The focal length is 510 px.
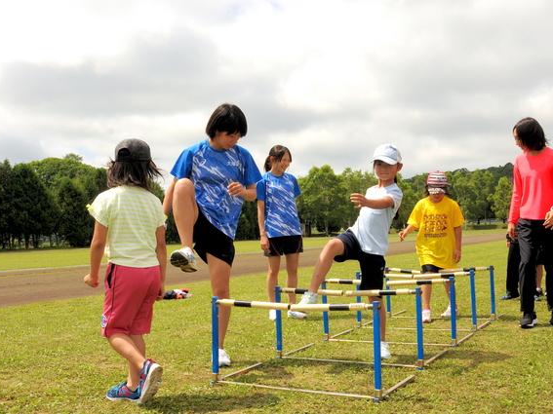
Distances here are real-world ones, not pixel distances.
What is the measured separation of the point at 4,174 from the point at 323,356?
6163 centimetres

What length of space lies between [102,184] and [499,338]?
64294mm

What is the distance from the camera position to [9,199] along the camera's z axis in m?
57.5

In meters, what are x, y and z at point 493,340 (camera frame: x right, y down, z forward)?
(2.39, 1.48, 5.60)

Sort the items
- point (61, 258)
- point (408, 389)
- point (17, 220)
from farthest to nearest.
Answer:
point (17, 220), point (61, 258), point (408, 389)

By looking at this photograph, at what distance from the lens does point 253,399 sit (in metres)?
3.74

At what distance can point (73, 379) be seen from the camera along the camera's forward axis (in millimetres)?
4399

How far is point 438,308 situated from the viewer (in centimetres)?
812

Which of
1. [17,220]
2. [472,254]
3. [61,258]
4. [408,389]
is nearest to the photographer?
[408,389]

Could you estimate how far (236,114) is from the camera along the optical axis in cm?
467

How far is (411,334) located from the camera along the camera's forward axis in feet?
20.0

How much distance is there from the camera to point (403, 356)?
507 centimetres

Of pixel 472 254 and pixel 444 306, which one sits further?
pixel 472 254

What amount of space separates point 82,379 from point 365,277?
2.72 m

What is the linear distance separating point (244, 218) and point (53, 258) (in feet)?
143

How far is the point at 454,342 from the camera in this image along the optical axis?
5.40 m

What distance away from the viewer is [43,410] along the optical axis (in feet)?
11.8

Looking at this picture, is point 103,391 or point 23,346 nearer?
point 103,391

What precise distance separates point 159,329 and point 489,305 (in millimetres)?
5226

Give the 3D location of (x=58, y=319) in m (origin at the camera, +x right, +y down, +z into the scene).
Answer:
(-3.31, 1.72, 7.83)

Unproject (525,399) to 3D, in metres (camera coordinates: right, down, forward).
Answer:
(1.73, 1.34, 3.52)

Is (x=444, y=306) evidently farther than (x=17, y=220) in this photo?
No

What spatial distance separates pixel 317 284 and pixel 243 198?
1070mm
